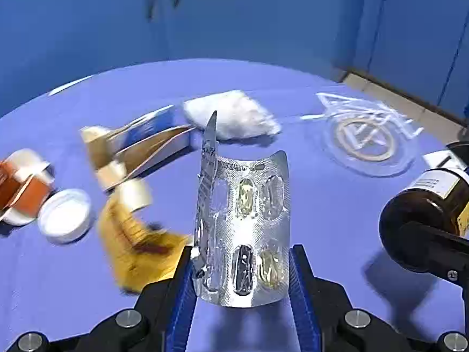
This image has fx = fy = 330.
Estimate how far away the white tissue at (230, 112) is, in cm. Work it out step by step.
True size ≈ 4.4 cm
Edges: (228, 90), (234, 141)
Size in pixels = √((234 - 228)² + (141 - 90)²) = 51 px
Depth = focal length · true size / size in pixels = 330 · 4.4 / 51 = 28.5 cm
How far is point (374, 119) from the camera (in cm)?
30.0
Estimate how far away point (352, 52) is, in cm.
138.4
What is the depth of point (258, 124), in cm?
26.2
